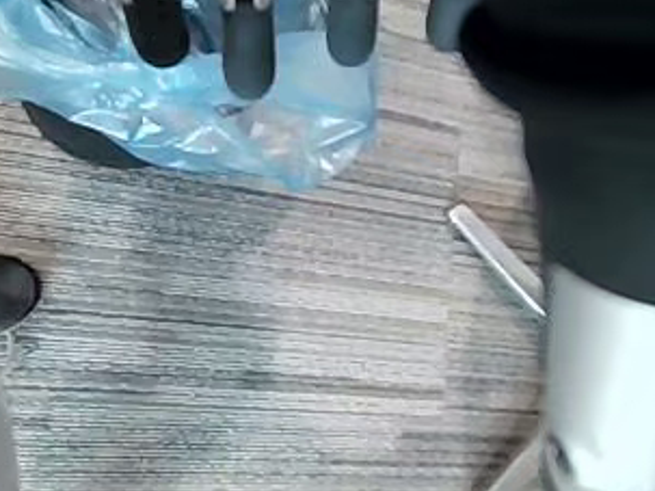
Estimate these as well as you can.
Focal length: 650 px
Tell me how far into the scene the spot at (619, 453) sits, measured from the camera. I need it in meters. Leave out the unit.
0.070

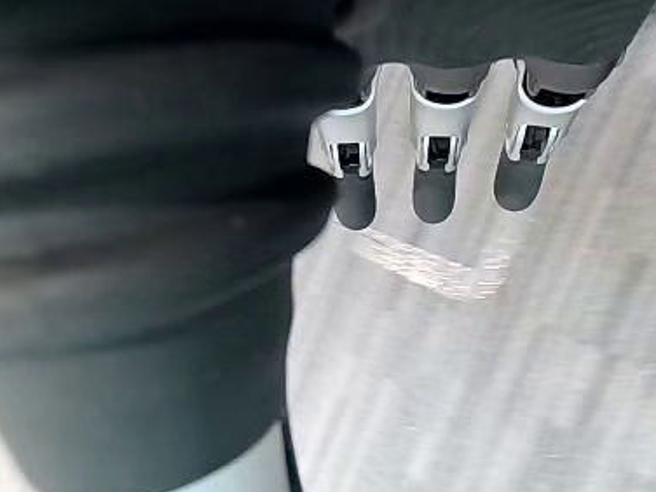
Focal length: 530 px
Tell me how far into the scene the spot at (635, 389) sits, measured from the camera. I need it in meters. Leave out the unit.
0.525

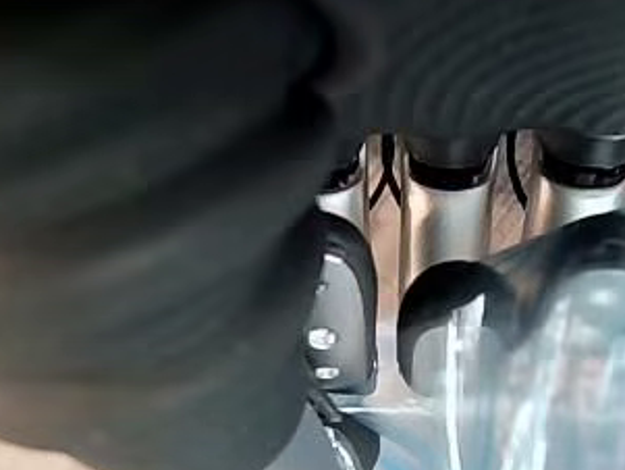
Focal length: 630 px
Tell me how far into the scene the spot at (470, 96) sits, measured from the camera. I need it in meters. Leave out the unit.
0.066

